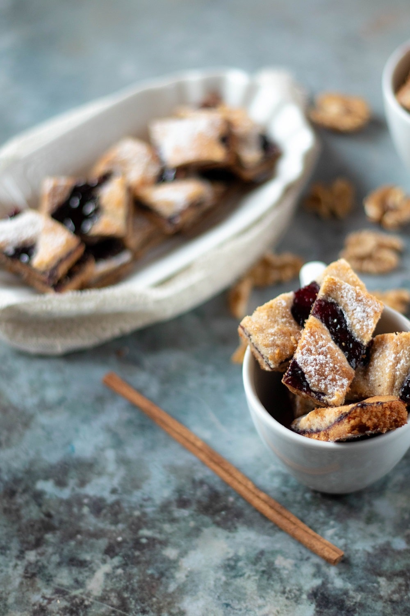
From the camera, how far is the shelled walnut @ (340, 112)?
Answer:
56 cm
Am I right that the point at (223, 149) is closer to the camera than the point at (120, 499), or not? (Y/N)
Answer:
N
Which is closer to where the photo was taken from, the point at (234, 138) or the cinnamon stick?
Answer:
The cinnamon stick
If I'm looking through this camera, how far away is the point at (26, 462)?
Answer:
40 cm
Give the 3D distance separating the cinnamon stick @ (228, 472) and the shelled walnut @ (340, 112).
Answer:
28 cm
